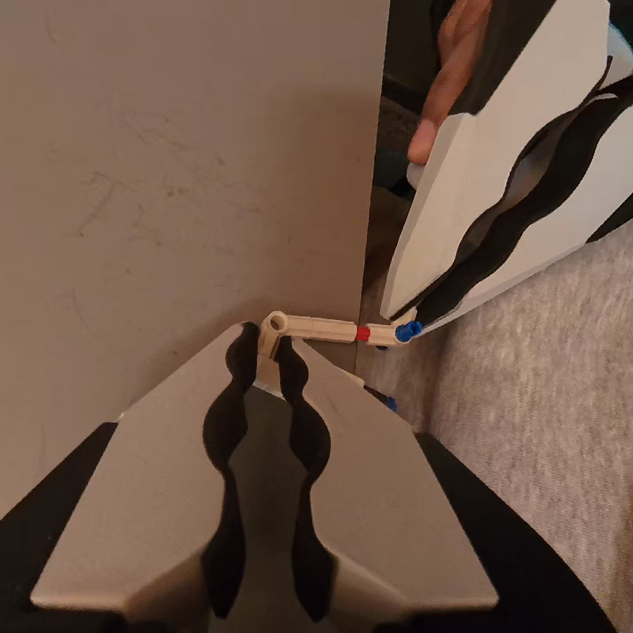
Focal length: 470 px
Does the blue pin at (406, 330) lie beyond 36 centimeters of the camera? no
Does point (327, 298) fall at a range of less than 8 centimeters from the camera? no
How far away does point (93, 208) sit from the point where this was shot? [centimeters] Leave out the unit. 14.4
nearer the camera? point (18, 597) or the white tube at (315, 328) point (18, 597)
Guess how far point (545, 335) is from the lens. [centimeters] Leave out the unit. 17.1
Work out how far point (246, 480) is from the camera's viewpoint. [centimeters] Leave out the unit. 13.7
